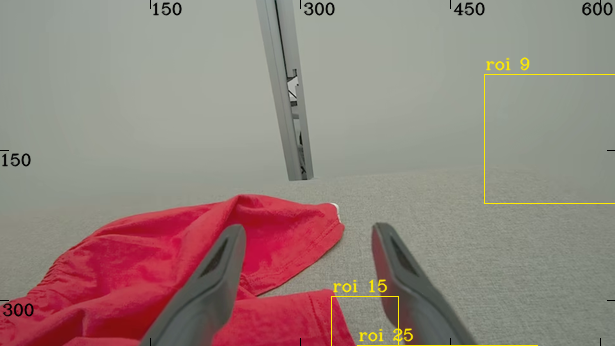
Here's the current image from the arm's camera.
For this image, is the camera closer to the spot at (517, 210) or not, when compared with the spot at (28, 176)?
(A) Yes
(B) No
(A)
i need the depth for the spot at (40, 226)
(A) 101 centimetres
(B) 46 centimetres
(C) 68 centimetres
(B)
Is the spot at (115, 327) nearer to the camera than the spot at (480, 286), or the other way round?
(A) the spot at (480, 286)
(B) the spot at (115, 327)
(B)
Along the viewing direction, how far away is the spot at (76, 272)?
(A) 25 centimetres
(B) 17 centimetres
(A)
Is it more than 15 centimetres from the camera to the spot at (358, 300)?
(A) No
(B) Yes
(B)
